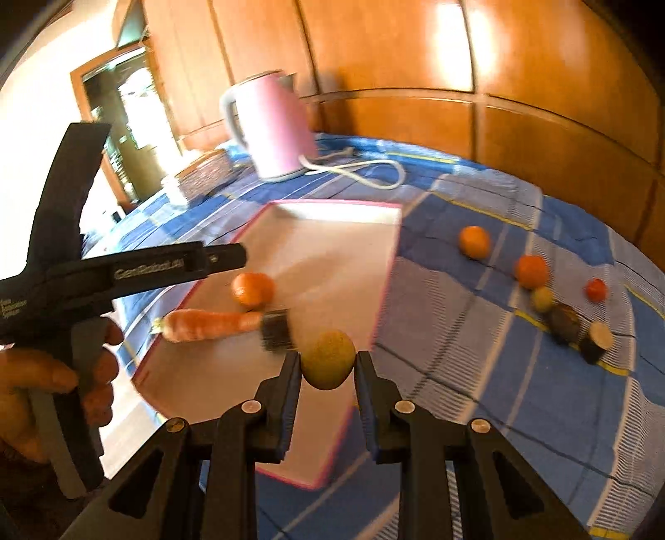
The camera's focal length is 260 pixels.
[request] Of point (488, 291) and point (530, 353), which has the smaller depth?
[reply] point (530, 353)
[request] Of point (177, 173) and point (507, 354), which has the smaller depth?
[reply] point (507, 354)
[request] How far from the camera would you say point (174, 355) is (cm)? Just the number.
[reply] 21.2
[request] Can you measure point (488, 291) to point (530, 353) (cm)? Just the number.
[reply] 7.8
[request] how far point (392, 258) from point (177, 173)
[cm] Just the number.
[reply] 55.4
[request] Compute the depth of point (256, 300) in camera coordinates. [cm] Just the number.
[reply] 22.4
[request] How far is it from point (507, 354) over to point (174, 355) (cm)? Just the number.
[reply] 30.3
